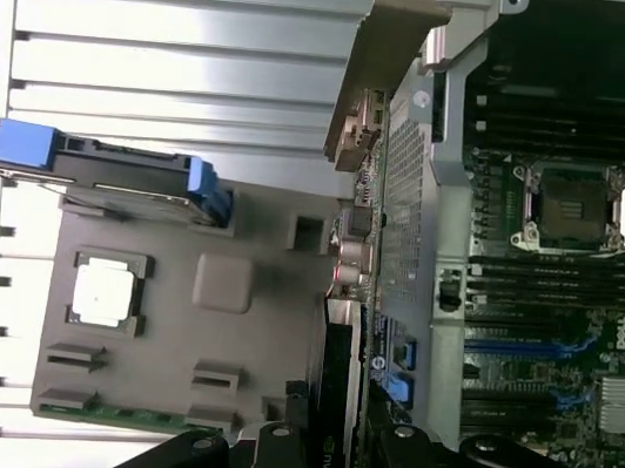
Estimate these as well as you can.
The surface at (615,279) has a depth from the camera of 0.376 m.
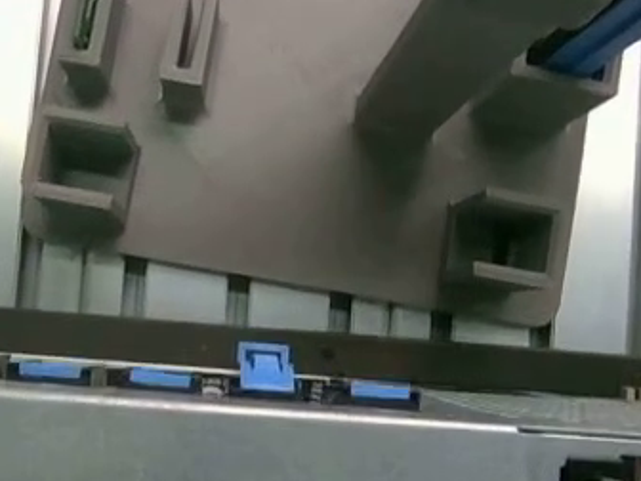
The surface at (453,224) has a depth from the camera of 0.289 m.
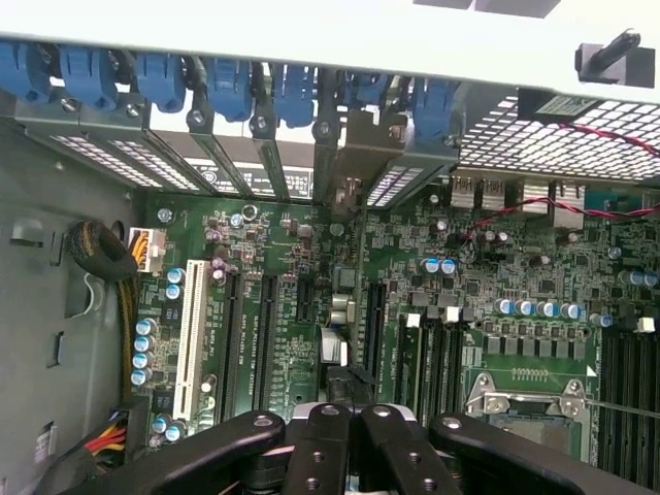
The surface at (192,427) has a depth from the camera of 0.226 m.
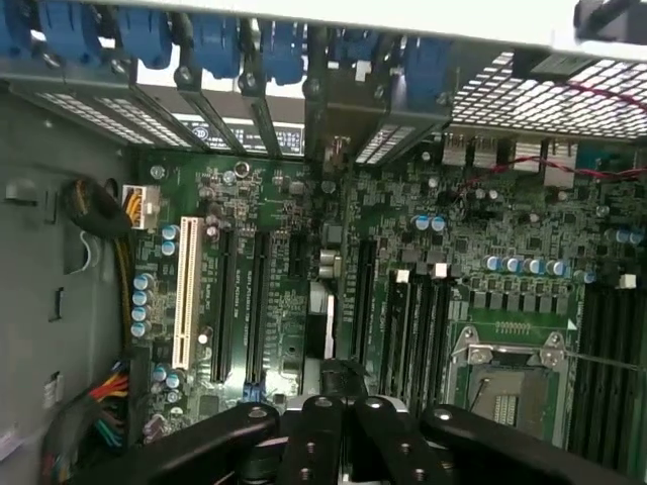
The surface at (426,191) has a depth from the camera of 0.238 m.
